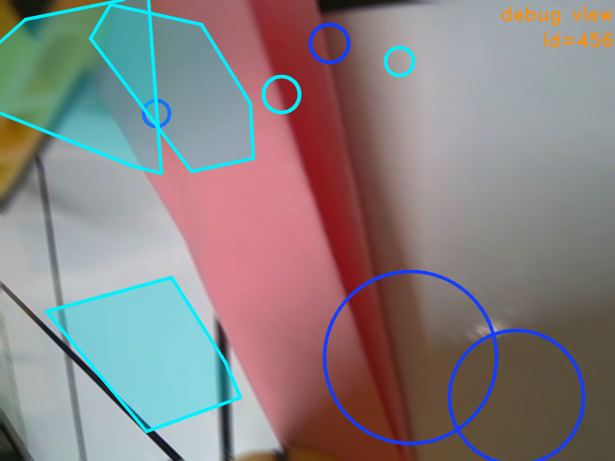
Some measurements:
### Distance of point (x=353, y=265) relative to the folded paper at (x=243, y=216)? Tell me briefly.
About 2.1 cm.

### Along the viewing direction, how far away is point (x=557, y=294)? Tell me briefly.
5.7 cm, roughly.

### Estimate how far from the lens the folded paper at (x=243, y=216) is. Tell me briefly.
The camera is 8.5 cm from the folded paper at (x=243, y=216).

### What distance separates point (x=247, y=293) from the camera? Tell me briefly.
Roughly 8.9 cm from the viewpoint.

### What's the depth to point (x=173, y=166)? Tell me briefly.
Point (x=173, y=166) sits about 9.3 cm away.

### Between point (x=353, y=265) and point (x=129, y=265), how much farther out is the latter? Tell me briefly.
Point (x=129, y=265) is farther by 6.1 cm.

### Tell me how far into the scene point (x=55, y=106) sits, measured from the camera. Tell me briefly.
Depth: 8.3 cm.

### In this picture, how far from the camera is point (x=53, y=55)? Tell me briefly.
Looks like 7.7 cm.

